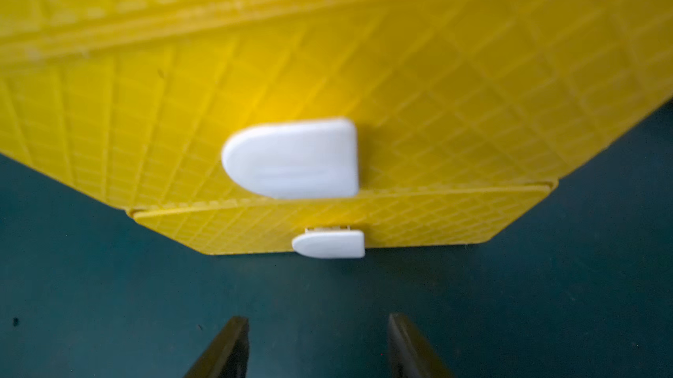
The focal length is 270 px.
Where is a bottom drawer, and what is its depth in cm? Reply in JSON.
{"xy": [454, 216], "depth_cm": 12.4}
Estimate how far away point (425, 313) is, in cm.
15.5
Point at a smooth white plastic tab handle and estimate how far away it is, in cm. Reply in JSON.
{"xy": [293, 161], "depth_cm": 6.8}
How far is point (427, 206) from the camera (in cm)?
11.4
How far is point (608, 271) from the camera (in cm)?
15.0
